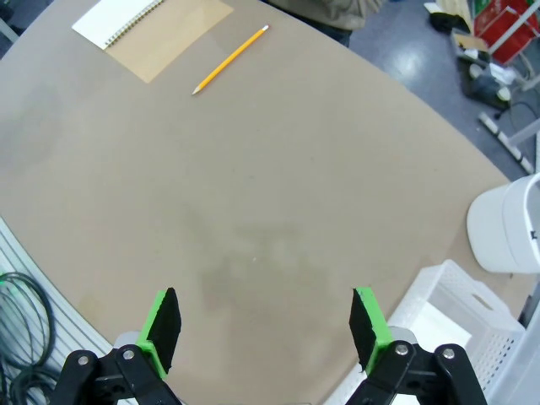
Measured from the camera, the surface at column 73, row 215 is 403mm away.
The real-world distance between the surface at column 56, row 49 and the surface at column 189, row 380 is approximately 654mm.
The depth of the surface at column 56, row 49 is 450mm.
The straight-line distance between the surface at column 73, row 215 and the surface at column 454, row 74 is 1921mm.
